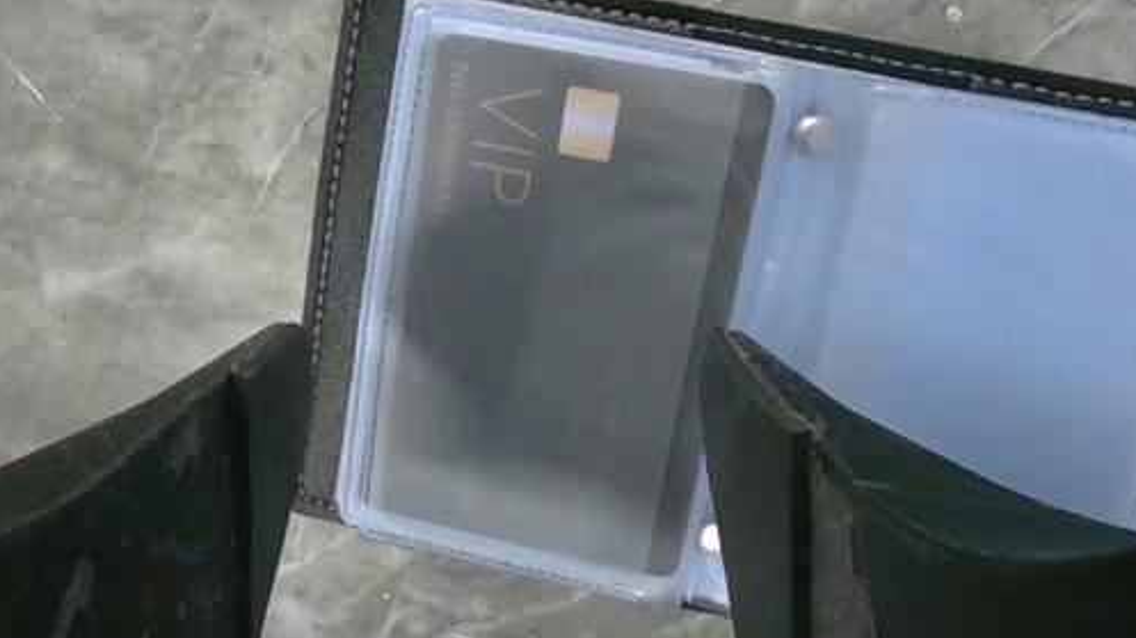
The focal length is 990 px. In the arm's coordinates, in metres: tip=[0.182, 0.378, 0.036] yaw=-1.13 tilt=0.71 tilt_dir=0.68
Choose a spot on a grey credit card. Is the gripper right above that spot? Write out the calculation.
Grey credit card: at (561, 293)
Going straight down, the gripper lands at: (532, 319)
Gap right in the picture ≈ 0.005 m
Gap up in the picture ≈ 0.005 m
Picture right, in the arm's axes = (cos(yaw), sin(yaw)) = (cos(-1.13), sin(-1.13)) = (0.427, -0.904)
Picture up, in the arm's axes = (-sin(yaw), cos(yaw)) = (0.904, 0.427)
Move = gap right * picture right + gap up * picture up = 0.005 * (0.427, -0.904) + 0.005 * (0.904, 0.427) = (0.007, -0.002) m
New position = tip + move = (0.182, 0.378) + (0.007, -0.002) = (0.189, 0.376) m
Distance to move = sqrt(0.007^2 + (-0.002)^2) = 0.007 m
Lined up (within 0.02 m)? 0.007 < 0.02, so yes
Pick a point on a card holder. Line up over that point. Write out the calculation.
Card holder: at (1025, 248)
Going straight down, the gripper lands at: (532, 319)
Gap right in the picture ≈ 0.076 m
Gap up in the picture ≈ 0.016 m
Picture right, in the arm's axes = (cos(yaw), sin(yaw)) = (cos(-1.13), sin(-1.13)) = (0.427, -0.904)
Picture up, in the arm's axes = (-sin(yaw), cos(yaw)) = (0.904, 0.427)
Move = gap right * picture right + gap up * picture up = 0.076 * (0.427, -0.904) + 0.016 * (0.904, 0.427) = (0.047, -0.062) m
New position = tip + move = (0.182, 0.378) + (0.047, -0.062) = (0.229, 0.316) m
Distance to move = sqrt(0.047^2 + (-0.062)^2) = 0.078 m
Lined up before the move (within 0.02 m)? 0.078 >= 0.02, so no
